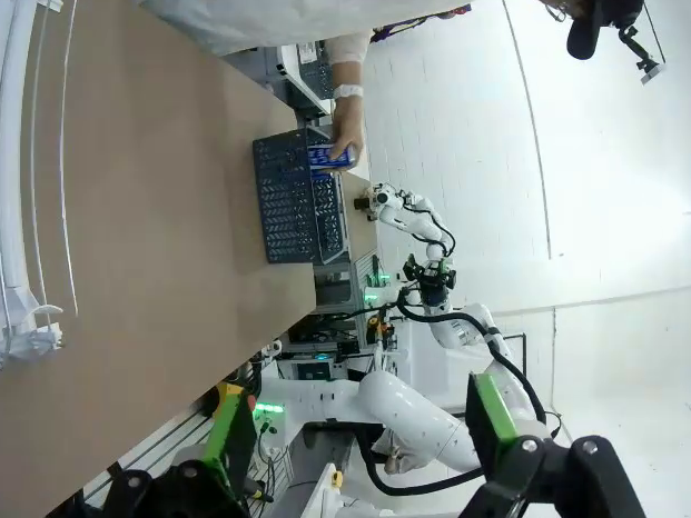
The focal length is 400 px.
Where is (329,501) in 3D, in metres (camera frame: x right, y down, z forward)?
(-0.053, 0.796, 1.155)

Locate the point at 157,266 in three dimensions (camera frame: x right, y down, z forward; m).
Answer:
(-0.256, 0.008, 0.508)

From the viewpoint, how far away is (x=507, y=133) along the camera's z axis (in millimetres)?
3919

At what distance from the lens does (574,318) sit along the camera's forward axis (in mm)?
3988

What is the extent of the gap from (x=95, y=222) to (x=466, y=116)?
4199 mm

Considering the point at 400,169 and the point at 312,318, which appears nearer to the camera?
the point at 312,318

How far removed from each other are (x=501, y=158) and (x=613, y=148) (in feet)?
4.42

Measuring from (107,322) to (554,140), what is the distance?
4.45 meters

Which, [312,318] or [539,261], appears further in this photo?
[539,261]

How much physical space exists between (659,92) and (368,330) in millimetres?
4294

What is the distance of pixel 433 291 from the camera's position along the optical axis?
3.625 feet

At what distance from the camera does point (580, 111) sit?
12.118 feet

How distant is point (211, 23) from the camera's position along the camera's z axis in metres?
0.58

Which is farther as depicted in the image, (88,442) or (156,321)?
(156,321)

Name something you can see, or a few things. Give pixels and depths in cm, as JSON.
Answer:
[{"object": "brown table", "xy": [154, 281], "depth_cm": 49.6}, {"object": "white rack", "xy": [13, 216], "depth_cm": 27.8}]

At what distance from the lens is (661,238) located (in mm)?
3597

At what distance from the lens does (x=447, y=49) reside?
154.75 inches

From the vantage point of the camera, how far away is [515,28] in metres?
3.73
